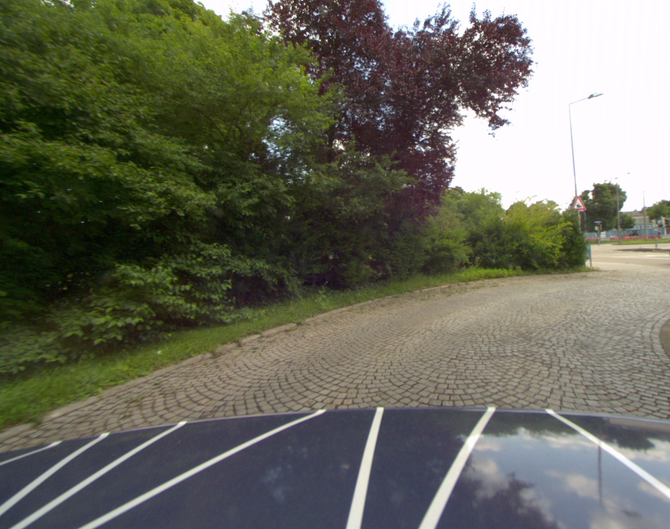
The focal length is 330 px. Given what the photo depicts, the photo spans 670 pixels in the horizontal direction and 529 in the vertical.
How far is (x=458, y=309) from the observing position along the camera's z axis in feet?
28.5

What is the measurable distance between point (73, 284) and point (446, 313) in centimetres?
730

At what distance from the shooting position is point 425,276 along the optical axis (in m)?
13.6

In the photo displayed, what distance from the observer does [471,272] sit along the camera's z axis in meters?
14.4

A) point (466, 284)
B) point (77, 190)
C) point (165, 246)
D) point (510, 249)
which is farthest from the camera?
point (510, 249)

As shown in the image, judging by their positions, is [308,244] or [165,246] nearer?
[165,246]

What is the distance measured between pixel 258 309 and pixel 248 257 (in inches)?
65.0

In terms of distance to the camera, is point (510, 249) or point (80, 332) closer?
point (80, 332)

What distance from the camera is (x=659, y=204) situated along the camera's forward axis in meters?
53.5

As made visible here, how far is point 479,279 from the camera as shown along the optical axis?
13.0 metres

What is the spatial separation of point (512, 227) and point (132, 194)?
48.2ft

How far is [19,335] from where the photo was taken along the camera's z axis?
5.13 meters

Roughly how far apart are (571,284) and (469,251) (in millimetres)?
4301

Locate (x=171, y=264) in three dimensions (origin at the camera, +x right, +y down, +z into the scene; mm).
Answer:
(-2889, -24, 6513)

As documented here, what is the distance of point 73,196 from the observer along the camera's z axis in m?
4.39

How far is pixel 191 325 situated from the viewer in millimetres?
6293

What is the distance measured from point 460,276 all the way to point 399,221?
558 centimetres

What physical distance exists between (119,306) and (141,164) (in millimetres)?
1962

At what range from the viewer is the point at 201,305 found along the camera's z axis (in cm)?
618

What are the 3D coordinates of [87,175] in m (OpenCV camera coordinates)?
(-2.72, -1.02, 4.09)

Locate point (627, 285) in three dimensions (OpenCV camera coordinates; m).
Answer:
(10.90, 0.83, 10.84)

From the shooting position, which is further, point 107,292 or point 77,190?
point 107,292

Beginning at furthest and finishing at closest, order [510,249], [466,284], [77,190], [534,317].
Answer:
[510,249] > [466,284] > [534,317] > [77,190]
